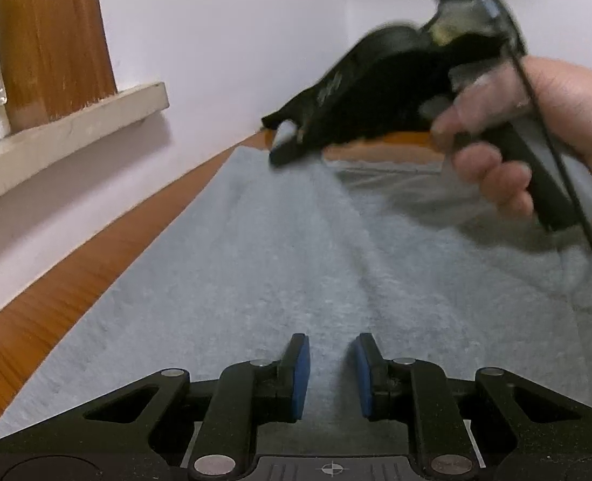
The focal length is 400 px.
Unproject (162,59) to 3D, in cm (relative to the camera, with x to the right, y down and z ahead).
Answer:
(-14.7, -19.1, 38.9)

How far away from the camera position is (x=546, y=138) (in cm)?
16.7

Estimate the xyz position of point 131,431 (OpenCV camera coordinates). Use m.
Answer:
(-0.032, 0.036, 0.067)

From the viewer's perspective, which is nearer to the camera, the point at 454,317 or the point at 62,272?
the point at 454,317

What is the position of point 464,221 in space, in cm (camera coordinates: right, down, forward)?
(10.8, -1.2, 24.6)

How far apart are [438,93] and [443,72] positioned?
0.050ft

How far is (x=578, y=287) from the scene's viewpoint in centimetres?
18.3

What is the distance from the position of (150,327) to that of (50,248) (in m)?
0.184

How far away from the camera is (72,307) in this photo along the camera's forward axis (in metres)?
0.252

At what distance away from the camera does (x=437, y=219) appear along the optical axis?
0.250 metres

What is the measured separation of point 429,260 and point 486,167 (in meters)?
0.059

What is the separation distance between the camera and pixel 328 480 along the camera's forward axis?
0.181ft

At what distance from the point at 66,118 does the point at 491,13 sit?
1.021 ft

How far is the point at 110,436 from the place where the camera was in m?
0.064

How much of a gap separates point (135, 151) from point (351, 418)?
13.60 inches

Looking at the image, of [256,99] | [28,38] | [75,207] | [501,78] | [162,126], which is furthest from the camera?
[256,99]

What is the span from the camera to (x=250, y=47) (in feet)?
1.671

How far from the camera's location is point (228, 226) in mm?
282

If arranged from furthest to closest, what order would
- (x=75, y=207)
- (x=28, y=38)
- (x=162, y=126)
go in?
(x=162, y=126) > (x=75, y=207) > (x=28, y=38)

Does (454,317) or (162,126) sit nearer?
(454,317)

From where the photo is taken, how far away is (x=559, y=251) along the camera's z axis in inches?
8.29

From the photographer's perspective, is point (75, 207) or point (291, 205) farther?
point (75, 207)

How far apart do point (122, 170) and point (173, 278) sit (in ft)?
0.620
